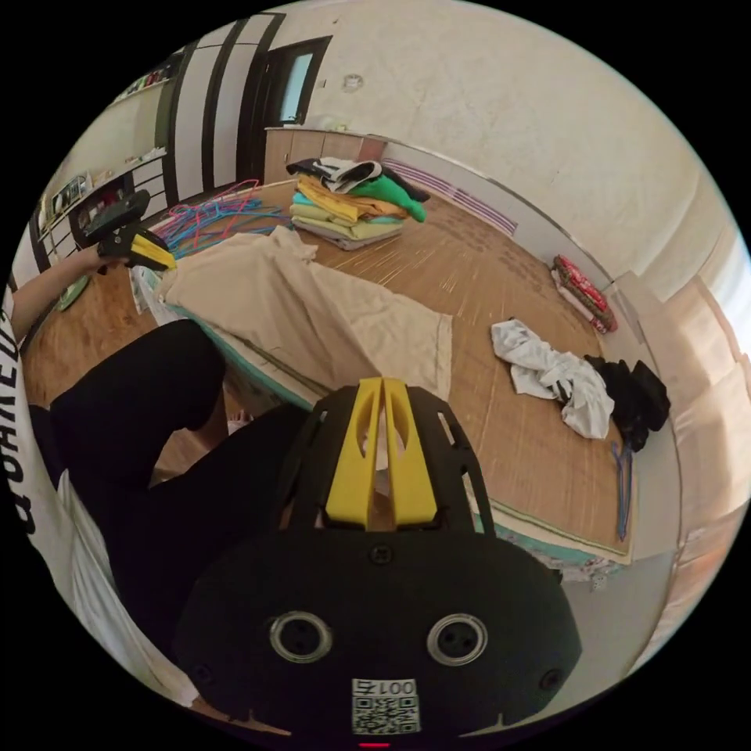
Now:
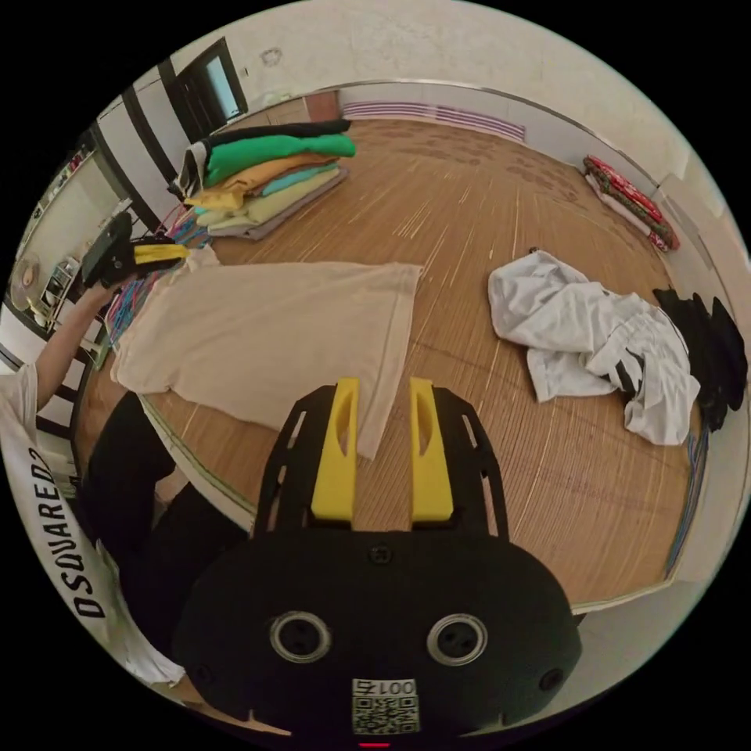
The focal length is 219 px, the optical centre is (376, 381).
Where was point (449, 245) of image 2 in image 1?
[470, 303]
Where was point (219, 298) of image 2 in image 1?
[324, 276]
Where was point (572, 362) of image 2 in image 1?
[532, 377]
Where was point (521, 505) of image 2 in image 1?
[517, 442]
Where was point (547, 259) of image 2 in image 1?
[519, 325]
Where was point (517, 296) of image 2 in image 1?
[508, 338]
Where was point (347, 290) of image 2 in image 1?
[423, 309]
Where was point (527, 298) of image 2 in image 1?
[513, 340]
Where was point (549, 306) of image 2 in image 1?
[523, 346]
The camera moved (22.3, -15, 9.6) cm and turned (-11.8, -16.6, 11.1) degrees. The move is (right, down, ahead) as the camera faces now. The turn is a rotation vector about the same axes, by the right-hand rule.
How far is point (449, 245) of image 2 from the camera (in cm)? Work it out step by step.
In image 1: (470, 303)
Lens distortion: too large to triangulate
Depth: about 31.0 cm
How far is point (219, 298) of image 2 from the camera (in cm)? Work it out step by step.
In image 1: (324, 276)
Lens distortion: too large to triangulate
Depth: about 29.6 cm
